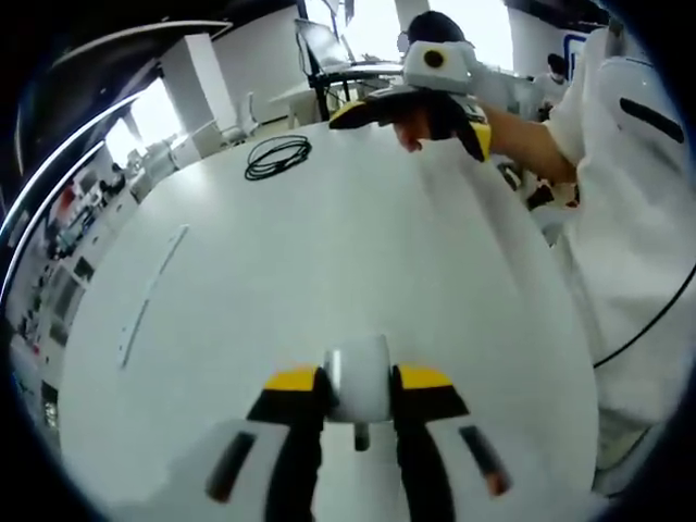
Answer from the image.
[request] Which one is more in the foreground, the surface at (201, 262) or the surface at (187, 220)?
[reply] the surface at (201, 262)
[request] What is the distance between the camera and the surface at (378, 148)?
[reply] 404 mm
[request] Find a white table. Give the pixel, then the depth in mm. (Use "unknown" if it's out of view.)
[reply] (326, 261), 242 mm
